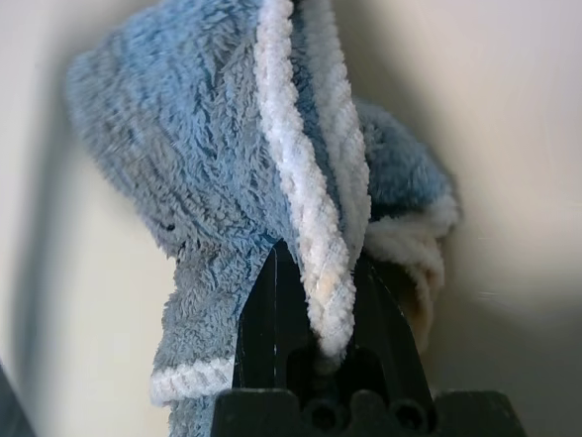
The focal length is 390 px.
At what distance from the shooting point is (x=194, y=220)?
127 mm

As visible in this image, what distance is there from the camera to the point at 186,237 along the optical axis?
0.425 ft

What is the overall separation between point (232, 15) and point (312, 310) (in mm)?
96

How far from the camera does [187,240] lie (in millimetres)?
130

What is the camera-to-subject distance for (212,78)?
0.12m

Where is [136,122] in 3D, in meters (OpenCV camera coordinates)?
(-0.053, -0.033, 0.131)

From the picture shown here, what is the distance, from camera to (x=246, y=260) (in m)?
0.12

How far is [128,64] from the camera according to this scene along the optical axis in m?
0.13

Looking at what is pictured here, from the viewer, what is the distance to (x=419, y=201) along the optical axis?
0.323 feet

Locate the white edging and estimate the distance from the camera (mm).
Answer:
[314,251], 83 mm

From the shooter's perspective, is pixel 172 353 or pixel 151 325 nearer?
pixel 172 353

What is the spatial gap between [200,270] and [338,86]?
71mm

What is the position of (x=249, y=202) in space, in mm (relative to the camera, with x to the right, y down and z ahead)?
(-12, -5, 116)

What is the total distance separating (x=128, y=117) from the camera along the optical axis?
0.431ft

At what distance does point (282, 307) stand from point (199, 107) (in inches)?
2.88

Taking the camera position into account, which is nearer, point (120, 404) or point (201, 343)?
point (201, 343)

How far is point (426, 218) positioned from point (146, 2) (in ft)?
0.67
